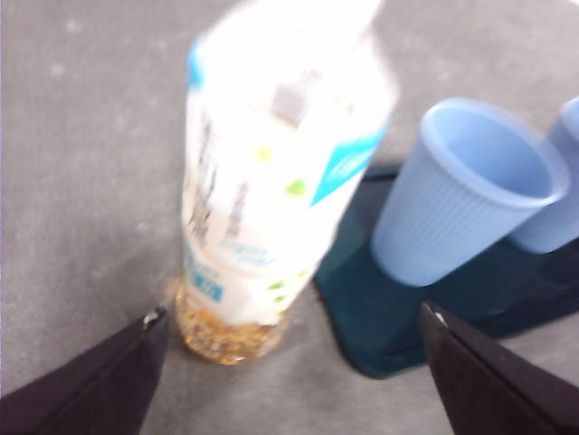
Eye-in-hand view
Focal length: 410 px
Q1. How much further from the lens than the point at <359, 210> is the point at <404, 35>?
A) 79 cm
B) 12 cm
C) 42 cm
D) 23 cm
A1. D)

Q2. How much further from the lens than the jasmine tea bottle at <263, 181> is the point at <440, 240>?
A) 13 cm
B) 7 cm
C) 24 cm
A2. A)

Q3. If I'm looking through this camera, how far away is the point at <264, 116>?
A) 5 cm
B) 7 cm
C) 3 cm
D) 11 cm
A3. D)

